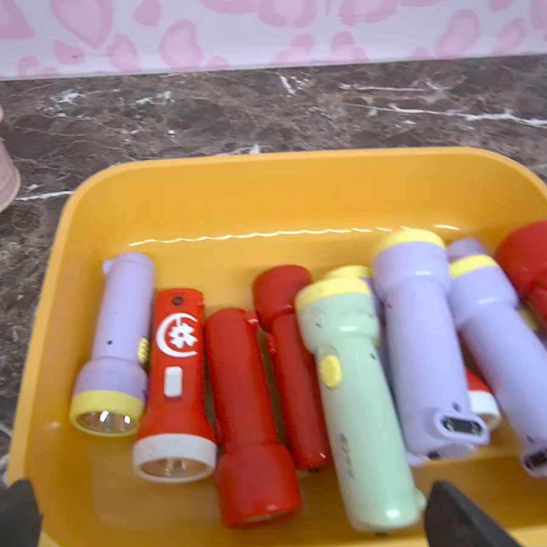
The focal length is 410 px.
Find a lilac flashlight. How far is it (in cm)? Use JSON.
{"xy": [107, 404], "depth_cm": 23.2}
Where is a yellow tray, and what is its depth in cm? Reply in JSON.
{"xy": [224, 218], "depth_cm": 34.4}
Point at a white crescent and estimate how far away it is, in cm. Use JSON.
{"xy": [172, 319], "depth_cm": 27.6}
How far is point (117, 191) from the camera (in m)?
0.311
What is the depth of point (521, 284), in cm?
25.7
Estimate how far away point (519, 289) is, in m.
0.258
